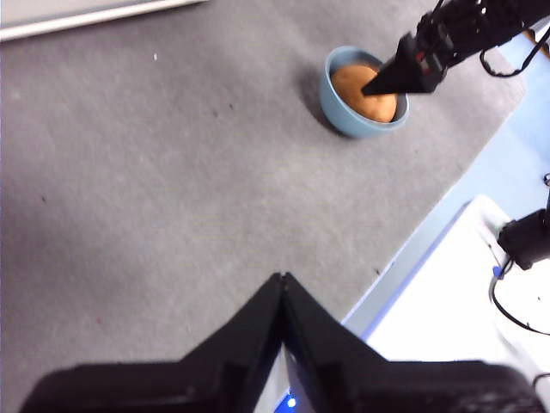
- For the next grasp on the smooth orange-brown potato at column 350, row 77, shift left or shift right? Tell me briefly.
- right
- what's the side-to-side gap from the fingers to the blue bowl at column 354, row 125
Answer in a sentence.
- My estimate is 8.6 cm right.
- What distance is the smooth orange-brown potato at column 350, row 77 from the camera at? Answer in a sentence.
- The depth is 47.9 cm.
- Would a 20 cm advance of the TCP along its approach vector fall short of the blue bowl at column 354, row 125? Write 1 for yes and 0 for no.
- 1
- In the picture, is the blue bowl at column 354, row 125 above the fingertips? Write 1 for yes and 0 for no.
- 1.
